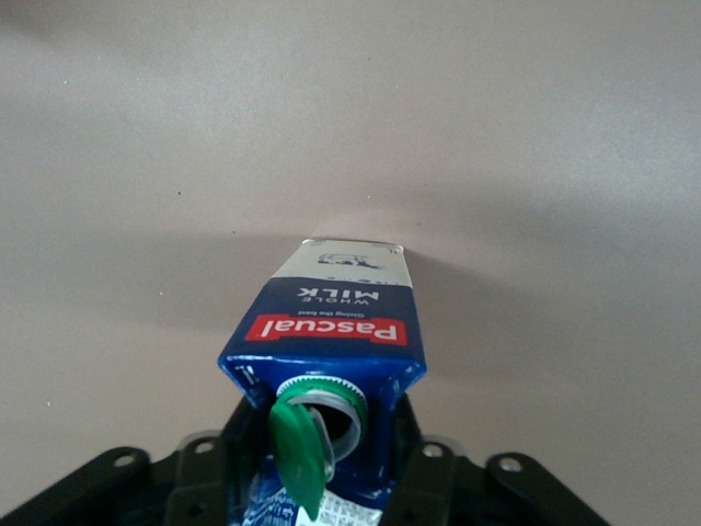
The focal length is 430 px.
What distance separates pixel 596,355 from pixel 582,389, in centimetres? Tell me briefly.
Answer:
It comes to 3.1 cm.
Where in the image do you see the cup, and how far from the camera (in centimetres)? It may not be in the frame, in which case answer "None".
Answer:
None
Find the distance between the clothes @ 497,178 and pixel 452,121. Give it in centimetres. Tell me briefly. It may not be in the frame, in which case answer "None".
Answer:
None
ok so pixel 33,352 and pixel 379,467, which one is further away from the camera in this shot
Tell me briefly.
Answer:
The more distant is pixel 33,352.
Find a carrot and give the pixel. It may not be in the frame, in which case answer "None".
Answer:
None
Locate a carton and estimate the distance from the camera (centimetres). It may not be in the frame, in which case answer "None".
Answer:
330,330, 15.6 cm
